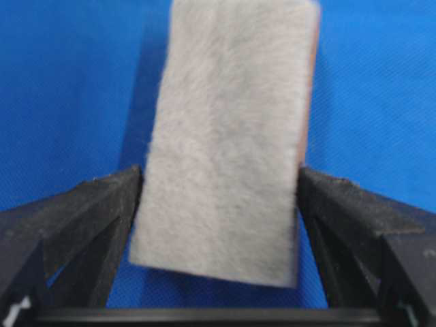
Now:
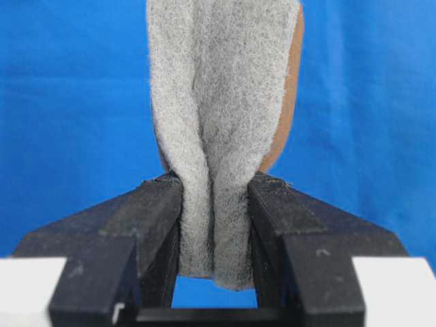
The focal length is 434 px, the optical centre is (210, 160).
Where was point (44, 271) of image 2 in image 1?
moved
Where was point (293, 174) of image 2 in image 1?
out of view
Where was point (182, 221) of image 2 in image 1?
moved
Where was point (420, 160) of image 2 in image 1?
out of view
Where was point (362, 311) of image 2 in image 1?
on the gripper
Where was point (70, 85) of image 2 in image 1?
out of view
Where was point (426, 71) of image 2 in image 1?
out of view
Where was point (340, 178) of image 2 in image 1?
out of view
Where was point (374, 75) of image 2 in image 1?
out of view
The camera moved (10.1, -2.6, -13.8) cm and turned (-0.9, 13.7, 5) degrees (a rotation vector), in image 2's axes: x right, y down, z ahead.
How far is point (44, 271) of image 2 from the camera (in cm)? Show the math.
Match in image 1: it moved, so can't triangulate
Estimated depth ≈ 7.6 cm
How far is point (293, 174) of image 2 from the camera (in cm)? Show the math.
Match in image 1: out of view, so can't triangulate
Estimated depth ≈ 30.2 cm
